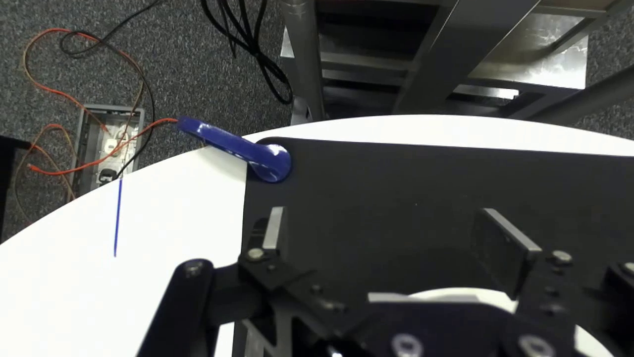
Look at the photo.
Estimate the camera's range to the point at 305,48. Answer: 17.4 inches
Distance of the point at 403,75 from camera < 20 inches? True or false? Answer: false
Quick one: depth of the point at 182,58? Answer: 42.7 inches
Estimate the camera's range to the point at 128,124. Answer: 42.7 inches
